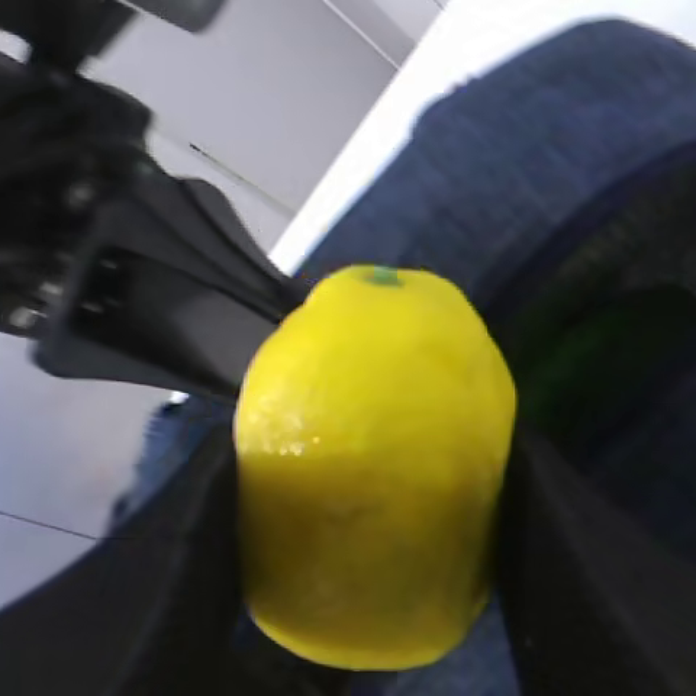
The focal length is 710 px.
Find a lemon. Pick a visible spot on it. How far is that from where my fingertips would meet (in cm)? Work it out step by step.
Where the fingertips would meet: at (370, 470), depth: about 12.1 cm
Lemon: at (376, 413), depth: about 9.9 cm
Ahead = object depth - fingertip depth = 9.9 - 12.1 = -2.2 cm
Right of the fingertips: about 0.1 cm
Down from the fingertips: about -1.3 cm
Straight-line distance = sqrt(ahead^2 + right^2 + down^2) = sqrt((-2.2)^2 + 0.1^2 + (-1.3)^2) = 2.6 cm
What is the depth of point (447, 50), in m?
0.655
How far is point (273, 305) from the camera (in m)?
0.191
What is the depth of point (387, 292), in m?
0.113
